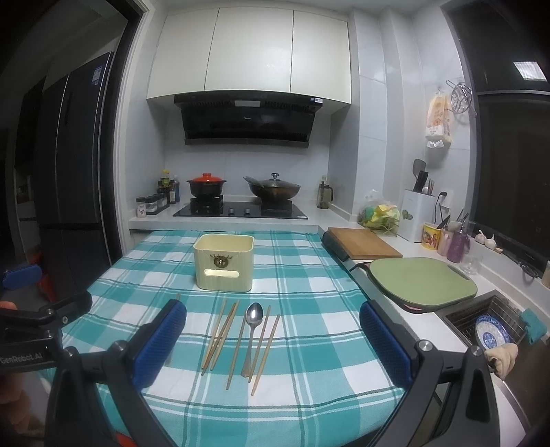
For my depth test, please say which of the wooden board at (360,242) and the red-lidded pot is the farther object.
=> the red-lidded pot
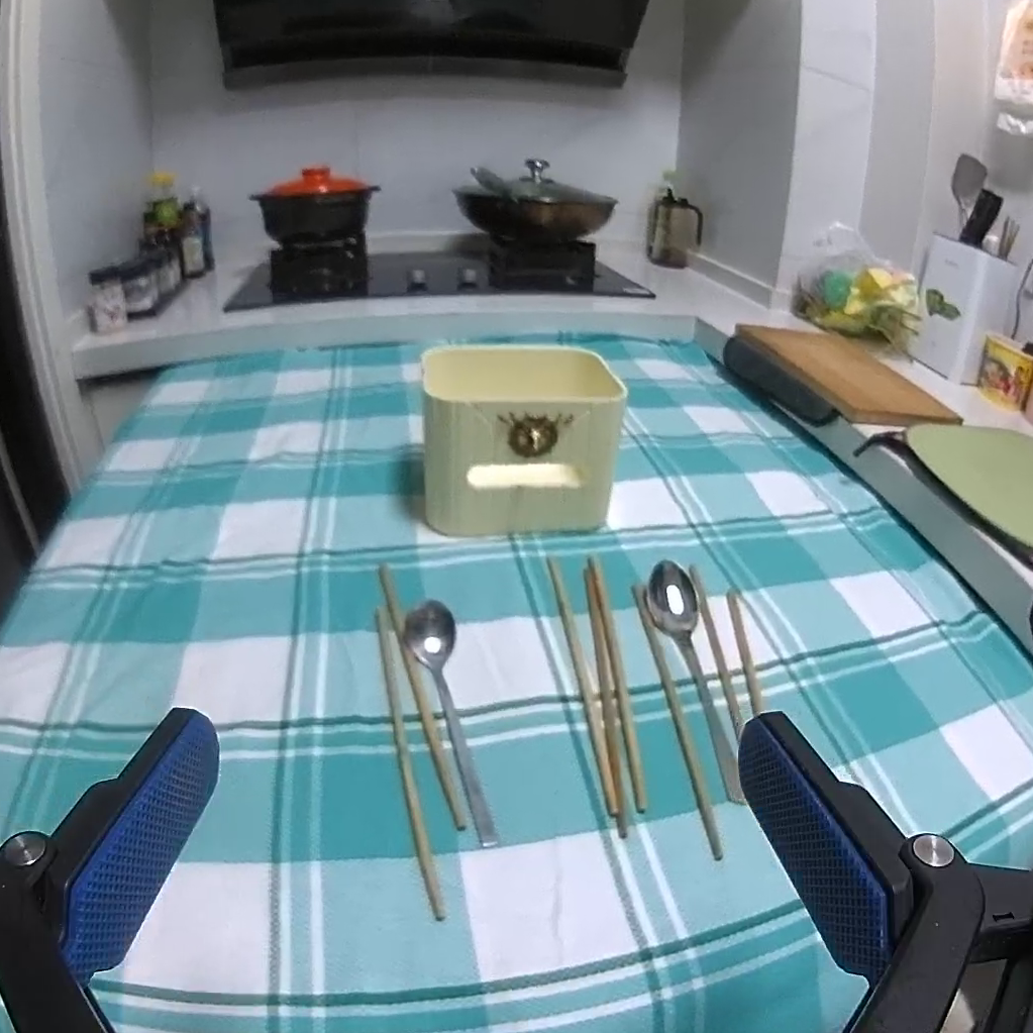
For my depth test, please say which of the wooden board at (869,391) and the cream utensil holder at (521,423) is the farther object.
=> the wooden board
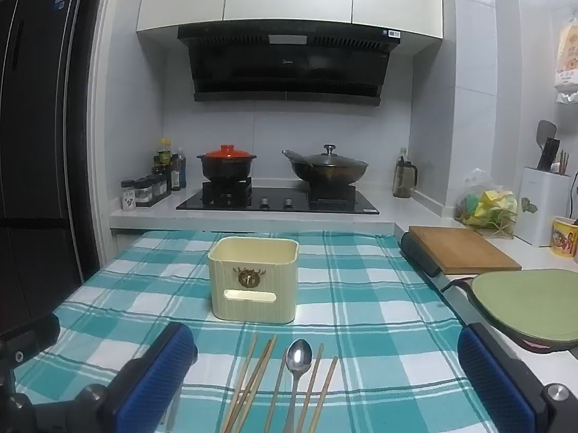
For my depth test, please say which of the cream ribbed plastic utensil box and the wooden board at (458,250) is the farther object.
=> the wooden board
